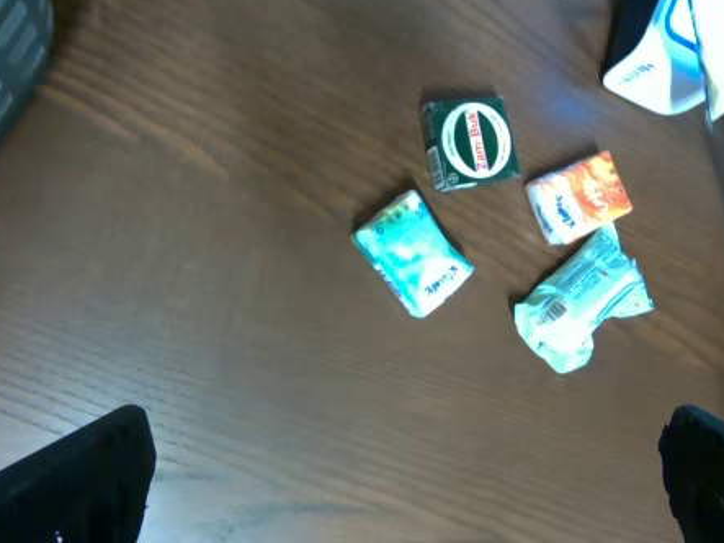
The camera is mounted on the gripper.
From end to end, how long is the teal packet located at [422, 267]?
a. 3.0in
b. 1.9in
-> a
